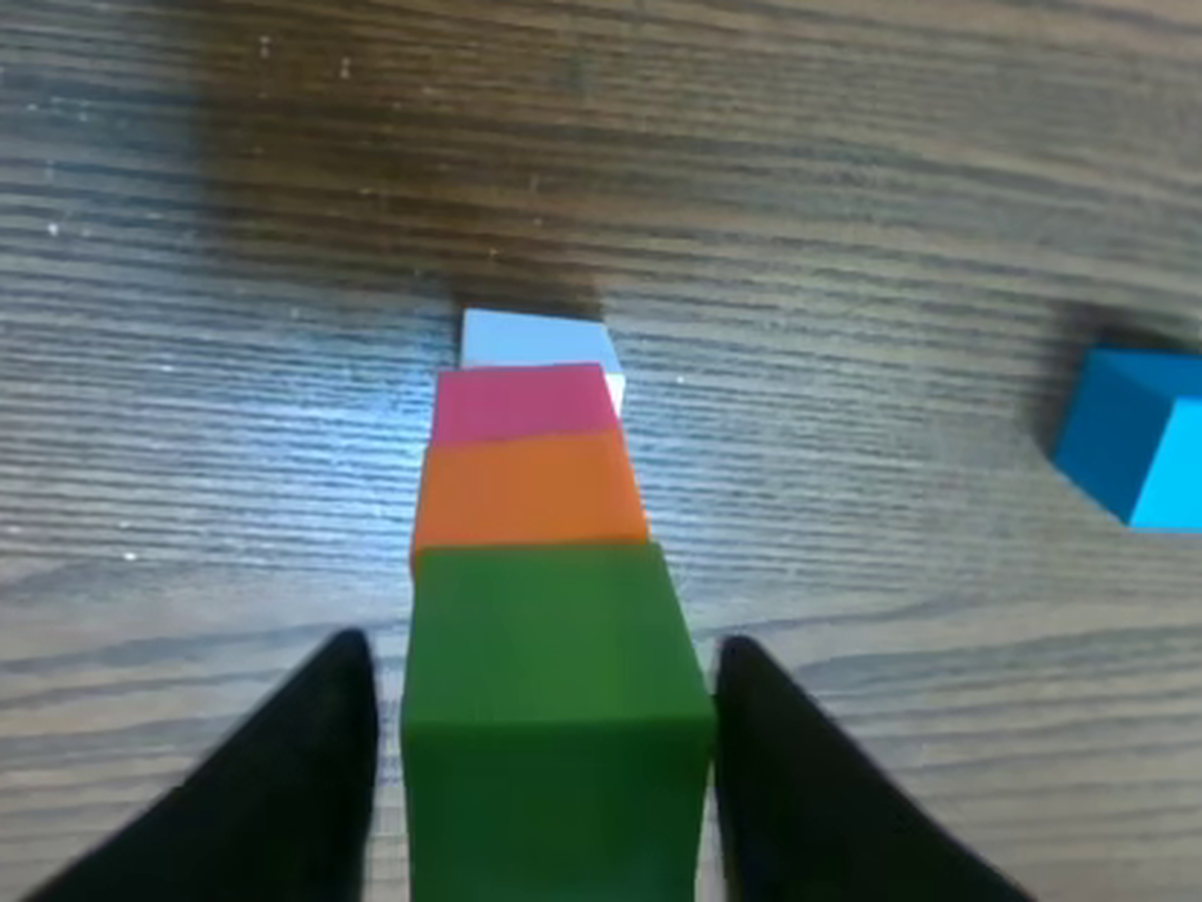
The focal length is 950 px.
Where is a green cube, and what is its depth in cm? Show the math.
Pixel: (557, 710)
Endpoints: (402, 723), (710, 723)
Apparent size = 710 - 402 = 308 px
True size ≈ 2.5 cm
Depth = focal length × true size / apparent size = 950 × 2.5 / 308 = 7.7 cm
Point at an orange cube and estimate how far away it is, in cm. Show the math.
Pixel: (537, 488)
Endpoints: (418, 509), (635, 482)
Apparent size = √((635 - 418)² + (509 - 482)²) = 219 px
True size ≈ 2.5 cm
Depth = focal length × true size / apparent size = 950 × 2.5 / 219 = 10.8 cm
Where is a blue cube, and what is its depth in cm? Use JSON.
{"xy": [1183, 436], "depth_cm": 16.1}
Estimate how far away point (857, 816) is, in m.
0.065
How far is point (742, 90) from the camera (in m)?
0.159
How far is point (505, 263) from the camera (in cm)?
16.7
